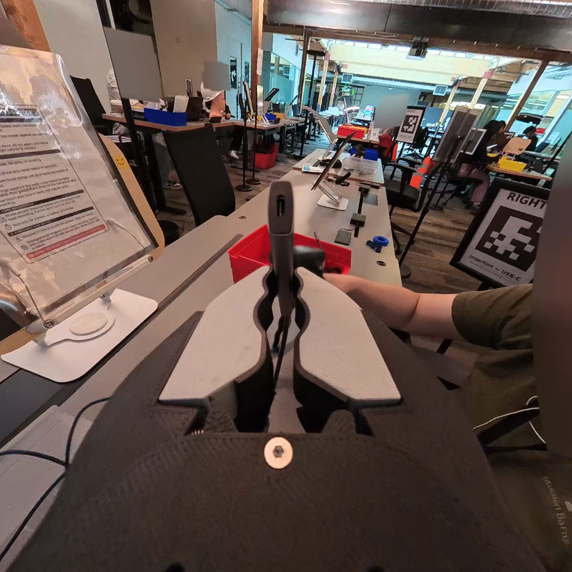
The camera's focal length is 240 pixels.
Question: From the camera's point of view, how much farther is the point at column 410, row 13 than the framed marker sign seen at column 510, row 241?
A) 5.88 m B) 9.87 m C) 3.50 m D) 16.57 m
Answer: C)

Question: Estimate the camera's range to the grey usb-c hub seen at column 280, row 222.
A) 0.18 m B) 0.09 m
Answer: B)

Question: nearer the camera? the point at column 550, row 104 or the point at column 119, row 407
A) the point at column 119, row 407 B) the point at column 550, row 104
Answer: A)

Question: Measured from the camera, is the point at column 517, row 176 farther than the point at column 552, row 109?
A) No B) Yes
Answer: A)

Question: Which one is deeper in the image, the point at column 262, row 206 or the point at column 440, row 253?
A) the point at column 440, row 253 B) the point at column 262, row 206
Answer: A)

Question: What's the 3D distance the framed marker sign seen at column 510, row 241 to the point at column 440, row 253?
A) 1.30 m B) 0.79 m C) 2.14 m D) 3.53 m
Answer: C)

